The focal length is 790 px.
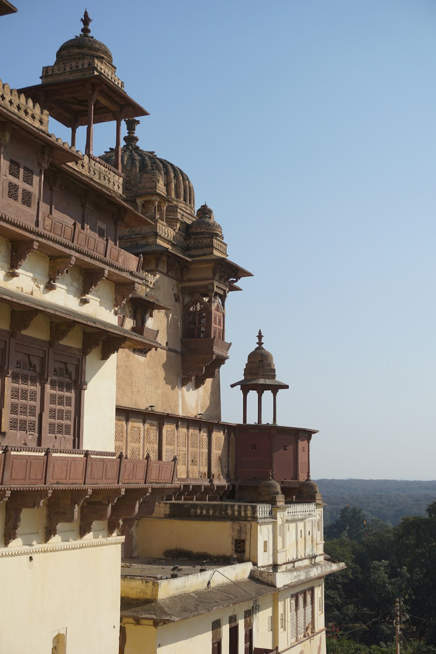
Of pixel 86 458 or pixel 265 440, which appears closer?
pixel 86 458

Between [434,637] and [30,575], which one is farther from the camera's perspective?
[434,637]

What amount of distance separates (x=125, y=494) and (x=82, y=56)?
11595 mm

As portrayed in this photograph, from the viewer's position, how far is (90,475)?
15.6m

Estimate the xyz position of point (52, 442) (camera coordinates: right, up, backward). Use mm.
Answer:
(-3377, -2354, -16094)

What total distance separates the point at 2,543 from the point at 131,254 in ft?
24.4

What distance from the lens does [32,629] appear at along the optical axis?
569 inches

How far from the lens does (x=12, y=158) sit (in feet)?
50.3

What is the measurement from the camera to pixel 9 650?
45.0 ft

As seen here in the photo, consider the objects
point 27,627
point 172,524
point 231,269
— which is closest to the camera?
point 27,627

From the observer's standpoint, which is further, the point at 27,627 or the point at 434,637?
the point at 434,637

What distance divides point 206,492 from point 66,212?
16523 millimetres

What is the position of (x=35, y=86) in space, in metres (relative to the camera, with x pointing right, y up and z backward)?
(-4.83, 6.36, -20.84)

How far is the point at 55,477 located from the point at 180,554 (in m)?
12.7

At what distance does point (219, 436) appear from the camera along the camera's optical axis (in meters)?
32.3

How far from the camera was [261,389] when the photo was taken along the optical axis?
36.5 meters

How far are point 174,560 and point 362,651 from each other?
2467 centimetres

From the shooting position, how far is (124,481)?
1678 cm

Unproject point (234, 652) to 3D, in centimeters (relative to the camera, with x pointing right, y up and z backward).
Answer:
(48, -956, -2317)

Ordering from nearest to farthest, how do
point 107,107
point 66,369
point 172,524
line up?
1. point 66,369
2. point 107,107
3. point 172,524

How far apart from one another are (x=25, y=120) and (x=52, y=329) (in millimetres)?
4219

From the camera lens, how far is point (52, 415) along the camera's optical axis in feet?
53.5

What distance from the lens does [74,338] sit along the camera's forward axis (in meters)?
17.2
